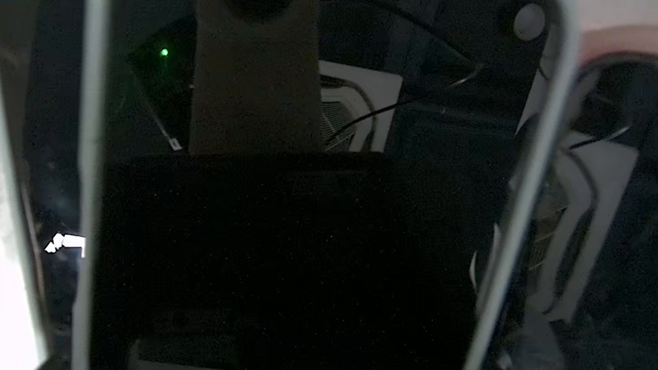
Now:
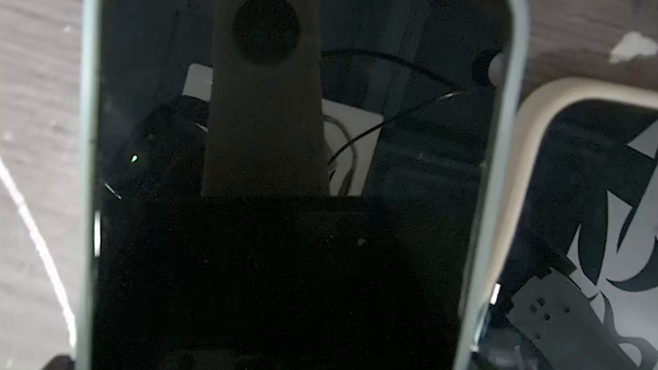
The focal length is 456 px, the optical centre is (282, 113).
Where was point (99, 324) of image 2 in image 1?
moved
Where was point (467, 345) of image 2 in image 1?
moved
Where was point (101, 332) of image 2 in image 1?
moved
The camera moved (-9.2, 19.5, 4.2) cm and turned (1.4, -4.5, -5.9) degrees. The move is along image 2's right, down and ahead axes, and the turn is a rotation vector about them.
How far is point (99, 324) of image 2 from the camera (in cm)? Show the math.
In image 1: it moved, so can't triangulate
Estimated depth ≈ 8.0 cm
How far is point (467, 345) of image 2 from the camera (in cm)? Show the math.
In image 1: it moved, so can't triangulate
Estimated depth ≈ 8.2 cm
